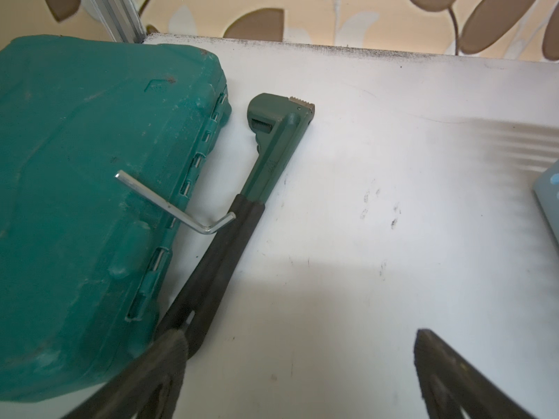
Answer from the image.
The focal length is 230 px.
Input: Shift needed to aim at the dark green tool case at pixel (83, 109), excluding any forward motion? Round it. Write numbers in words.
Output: fifteen centimetres left, seven centimetres up
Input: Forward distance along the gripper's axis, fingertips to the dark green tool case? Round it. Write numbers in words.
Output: eleven centimetres
